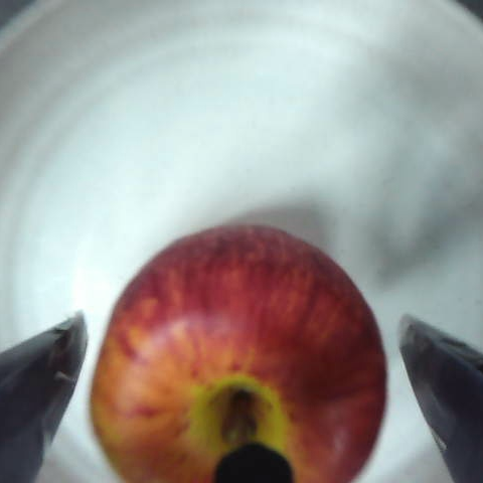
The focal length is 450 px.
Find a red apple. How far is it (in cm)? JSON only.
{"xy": [240, 352], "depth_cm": 8.7}
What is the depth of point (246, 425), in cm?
9.5
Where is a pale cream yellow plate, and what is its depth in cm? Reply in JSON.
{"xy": [67, 152], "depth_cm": 14.7}
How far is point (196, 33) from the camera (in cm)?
13.7
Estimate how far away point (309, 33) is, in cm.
13.3
